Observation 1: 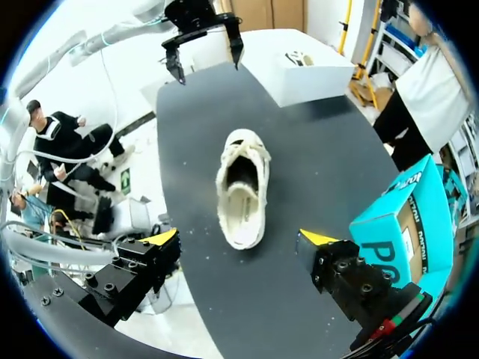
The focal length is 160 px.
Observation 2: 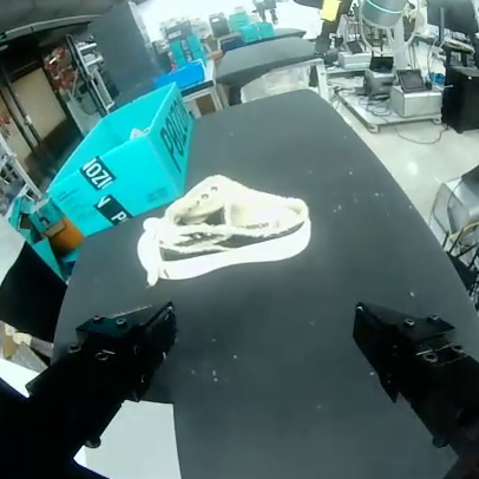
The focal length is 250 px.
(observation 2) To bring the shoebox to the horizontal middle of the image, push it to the right.
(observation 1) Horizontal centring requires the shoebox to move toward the left.
